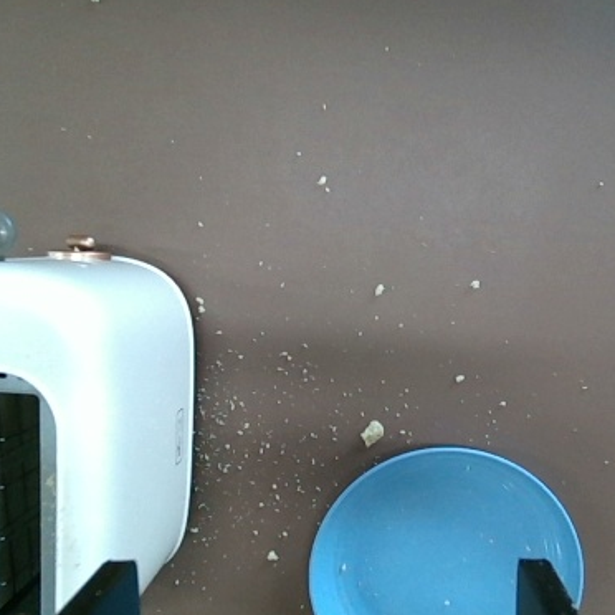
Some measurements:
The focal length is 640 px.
Input: If the gripper must move toward the toaster, should it shift left or right in this view?
Output: left
Input: If the wrist camera were remounted upside down, on which side of the gripper would the toaster show up in its photos, left or right?
Output: right
